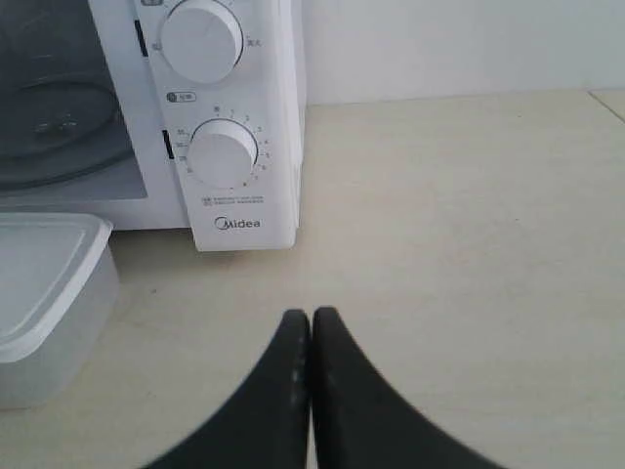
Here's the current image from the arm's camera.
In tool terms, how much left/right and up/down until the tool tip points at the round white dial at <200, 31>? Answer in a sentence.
Adjust 6.0 centimeters left and 7.3 centimeters up.

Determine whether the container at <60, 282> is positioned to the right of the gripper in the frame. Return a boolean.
false

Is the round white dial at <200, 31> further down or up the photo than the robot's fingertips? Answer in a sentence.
In the photo, the round white dial at <200, 31> appears further up.

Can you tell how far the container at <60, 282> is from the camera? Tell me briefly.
About 31.5 centimeters from the camera.

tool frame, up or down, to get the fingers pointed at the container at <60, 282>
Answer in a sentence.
Move down.

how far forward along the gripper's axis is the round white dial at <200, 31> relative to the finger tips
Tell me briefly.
Estimated 19.4 centimeters.

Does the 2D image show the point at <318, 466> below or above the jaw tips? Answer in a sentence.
In the 2D image, the point at <318, 466> is below the jaw tips.

